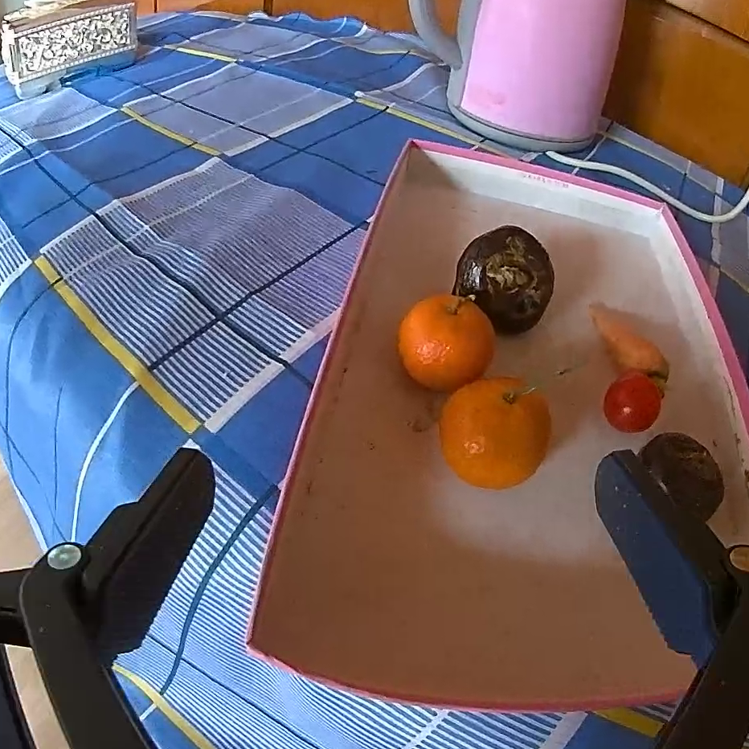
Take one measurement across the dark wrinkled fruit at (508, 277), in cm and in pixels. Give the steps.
Actual size ≈ 4.7 cm
Edges: (469, 243), (545, 310)
Apparent size = √((545 − 469)² + (310 − 243)²) = 101 px
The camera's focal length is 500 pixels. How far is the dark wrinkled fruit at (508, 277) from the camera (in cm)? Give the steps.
Distance = focal length × actual size ÷ apparent size = 500 × 4.7 ÷ 101 = 23.3 cm
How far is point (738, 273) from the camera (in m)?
0.32
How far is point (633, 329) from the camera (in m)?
0.25
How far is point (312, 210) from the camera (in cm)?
29.4
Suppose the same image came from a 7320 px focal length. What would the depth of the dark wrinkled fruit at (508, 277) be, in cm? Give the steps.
Distance = focal length × actual size ÷ apparent size = 7320 × 4.7 ÷ 101 = 340.6 cm
